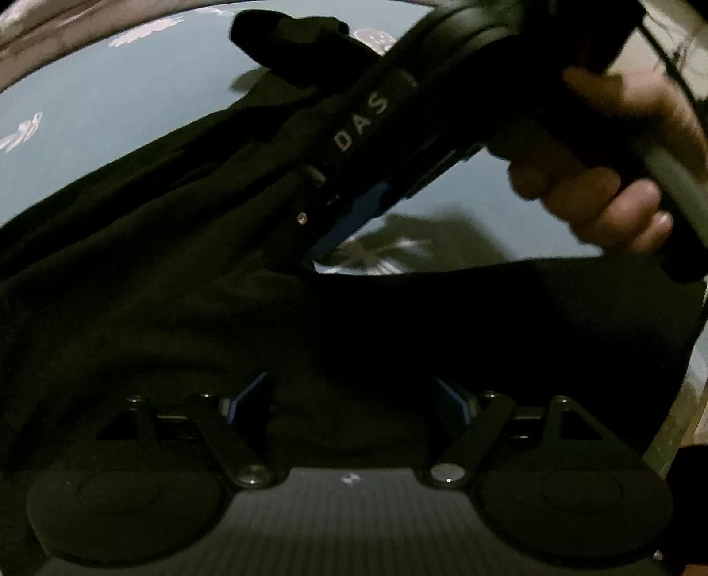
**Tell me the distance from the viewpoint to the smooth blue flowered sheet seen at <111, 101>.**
About 22.4 cm.

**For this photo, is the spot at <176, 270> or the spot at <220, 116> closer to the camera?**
Should be the spot at <176, 270>.

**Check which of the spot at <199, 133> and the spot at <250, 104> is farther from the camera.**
the spot at <250, 104>

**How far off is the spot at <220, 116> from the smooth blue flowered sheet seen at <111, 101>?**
They're about 17.2 cm apart.

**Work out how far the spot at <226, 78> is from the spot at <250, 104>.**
Approximately 8.0 cm.

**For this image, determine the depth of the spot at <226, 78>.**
That's 25.0 cm.

